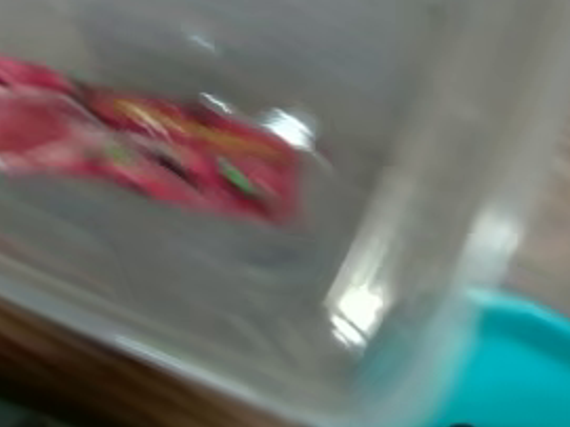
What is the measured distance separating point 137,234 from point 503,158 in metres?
0.137

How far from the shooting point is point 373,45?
25.5cm

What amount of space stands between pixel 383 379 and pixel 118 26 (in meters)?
0.163

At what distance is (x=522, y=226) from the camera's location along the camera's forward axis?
0.832 ft

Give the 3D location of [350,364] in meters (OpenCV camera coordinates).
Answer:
(0.023, 0.055, 0.250)

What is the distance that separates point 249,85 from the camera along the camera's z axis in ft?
0.831

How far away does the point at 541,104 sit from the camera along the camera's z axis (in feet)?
0.839

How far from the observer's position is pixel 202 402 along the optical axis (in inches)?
9.93

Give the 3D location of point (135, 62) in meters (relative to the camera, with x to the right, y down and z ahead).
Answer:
(-0.056, -0.057, 0.253)

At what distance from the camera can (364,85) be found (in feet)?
0.834

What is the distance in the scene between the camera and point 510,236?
25.3 centimetres

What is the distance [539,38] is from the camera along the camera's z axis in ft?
0.841

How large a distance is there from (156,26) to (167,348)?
4.73 inches

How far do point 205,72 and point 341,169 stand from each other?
6.2 centimetres

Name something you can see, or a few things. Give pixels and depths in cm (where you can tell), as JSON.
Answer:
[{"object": "red wrapper", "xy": [112, 141]}, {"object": "tub", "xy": [522, 83], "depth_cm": 25.5}]
